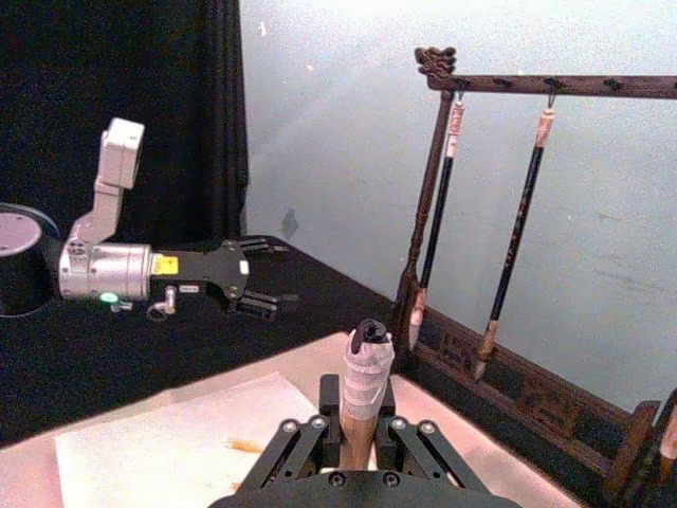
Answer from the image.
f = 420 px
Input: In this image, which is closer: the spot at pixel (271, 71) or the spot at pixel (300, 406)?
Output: The spot at pixel (300, 406).
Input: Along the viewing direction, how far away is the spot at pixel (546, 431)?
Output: About 36.1 centimetres.
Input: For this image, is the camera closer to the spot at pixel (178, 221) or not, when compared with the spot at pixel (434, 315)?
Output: No.
